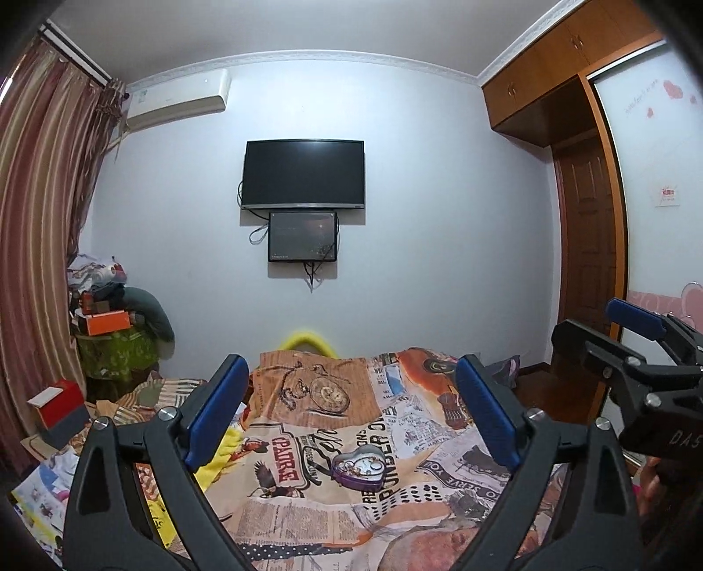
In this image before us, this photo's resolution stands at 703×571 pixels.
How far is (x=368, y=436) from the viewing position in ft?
1.719

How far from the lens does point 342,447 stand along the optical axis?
1.575 ft

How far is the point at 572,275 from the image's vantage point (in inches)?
66.00

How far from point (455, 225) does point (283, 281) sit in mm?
1195

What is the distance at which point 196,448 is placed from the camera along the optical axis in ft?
0.225

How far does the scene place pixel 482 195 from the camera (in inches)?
68.72

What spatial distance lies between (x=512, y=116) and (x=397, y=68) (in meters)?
0.943

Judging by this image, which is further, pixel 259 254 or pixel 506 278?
pixel 506 278

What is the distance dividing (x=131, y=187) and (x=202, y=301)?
1.050 meters

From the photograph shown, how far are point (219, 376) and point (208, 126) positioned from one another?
6.451 feet

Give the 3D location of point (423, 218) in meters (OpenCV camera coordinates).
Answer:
(0.467, -0.426, 1.691)

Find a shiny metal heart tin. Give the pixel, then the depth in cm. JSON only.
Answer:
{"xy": [359, 467], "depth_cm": 41.3}

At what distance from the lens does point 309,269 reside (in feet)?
5.283

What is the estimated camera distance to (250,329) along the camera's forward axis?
5.187 feet

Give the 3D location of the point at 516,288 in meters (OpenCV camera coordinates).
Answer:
(1.291, 0.041, 1.848)

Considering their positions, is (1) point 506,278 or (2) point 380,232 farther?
(1) point 506,278

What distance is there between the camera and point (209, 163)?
1459 millimetres

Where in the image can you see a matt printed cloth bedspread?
[308,518]
